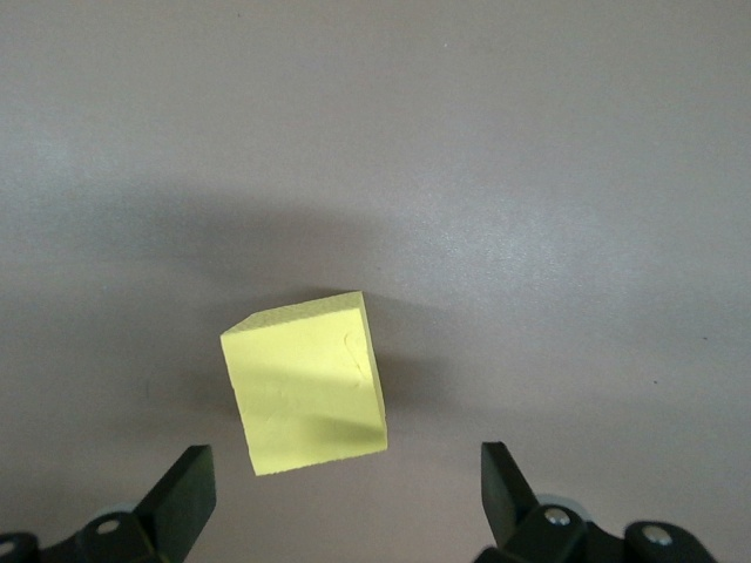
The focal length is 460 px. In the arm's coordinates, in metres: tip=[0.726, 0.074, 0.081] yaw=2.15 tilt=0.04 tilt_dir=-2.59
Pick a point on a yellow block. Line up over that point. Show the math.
Yellow block: at (306, 382)
Spot straight below the gripper: (351, 421)
Offset right in the image ≈ -0.019 m
Offset up in the image ≈ 0.017 m
Image right, in the arm's axes = (cos(yaw), sin(yaw)) = (cos(2.15), sin(2.15)) = (-0.547, 0.837)
Image up, in the arm's axes = (-sin(yaw), cos(yaw)) = (-0.837, -0.547)
Move = offset right * image right + offset up * image up = -0.019 * (-0.547, 0.837) + 0.017 * (-0.837, -0.547) = (-0.004, -0.025) m
Target = tip + move = (0.726, 0.074) + (-0.004, -0.025) = (0.722, 0.049) m
Distance to move = sqrt((-0.004)^2 + (-0.025)^2) = 0.025 m
Lined up already (within 0.02 m)? 0.025 >= 0.02, so no
